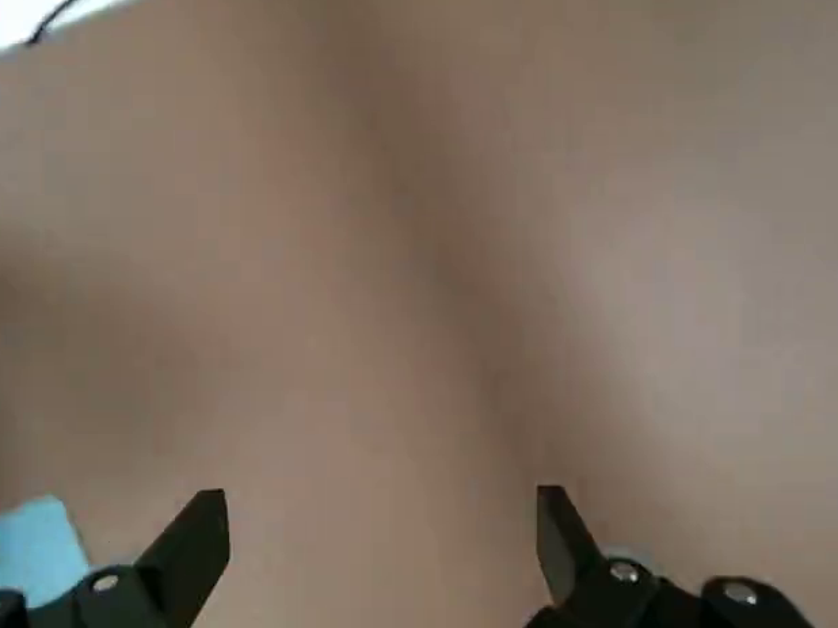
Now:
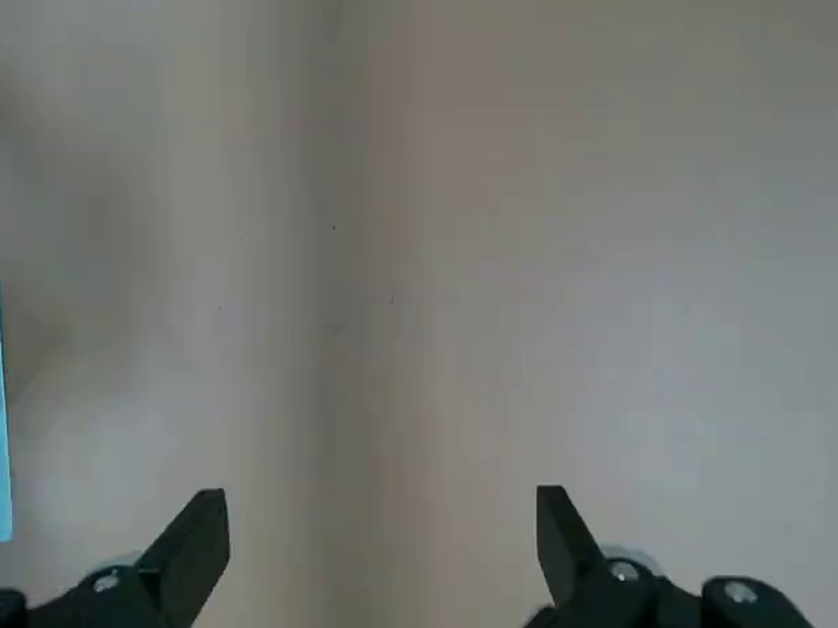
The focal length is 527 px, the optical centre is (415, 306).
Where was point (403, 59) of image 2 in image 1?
[437, 36]
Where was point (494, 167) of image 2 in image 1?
[584, 118]
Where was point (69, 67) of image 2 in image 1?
[48, 191]
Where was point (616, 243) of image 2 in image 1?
[748, 150]
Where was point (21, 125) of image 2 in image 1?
[11, 283]
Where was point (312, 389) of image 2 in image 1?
[480, 457]
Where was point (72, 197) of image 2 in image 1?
[105, 344]
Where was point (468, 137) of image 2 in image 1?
[543, 96]
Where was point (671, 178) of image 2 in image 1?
[778, 56]
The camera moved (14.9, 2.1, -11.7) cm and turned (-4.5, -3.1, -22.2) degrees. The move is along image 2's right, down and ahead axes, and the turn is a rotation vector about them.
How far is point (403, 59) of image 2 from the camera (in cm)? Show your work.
Same point in image 1: (437, 36)
Lens distortion: small
Corrected for the turn = (437, 36) rotated by (4.5, 3.1, 22.2) degrees = (581, 16)
Disparity in x = 581 - 403 = 178 px
Pixels from centre = 581 - 415 = 166 px
Depth = (focal length * move right - pixels from centre * move ahead) / disparity = (527 * 14.9 - 166 * (-11.7)) / 178 = (7852.3 - (-1942.2)) / 178 = 9794.5 / 178 = 55.0 cm
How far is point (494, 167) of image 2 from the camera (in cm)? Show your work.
Same point in image 1: (584, 118)
Lens distortion: small
Corrected for the turn = (584, 118) rotated by (4.5, 3.1, 22.2) degrees = (691, 155)
Disparity in x = 691 - 494 = 197 px
Pixels from centre = 691 - 415 = 276 px
Depth = (focal length * move right - pixels from centre * move ahead) / disparity = (527 * 14.9 - 276 * (-11.7)) / 197 = (7852.3 - (-3229.2)) / 197 = 11081.5 / 197 = 56.3 cm
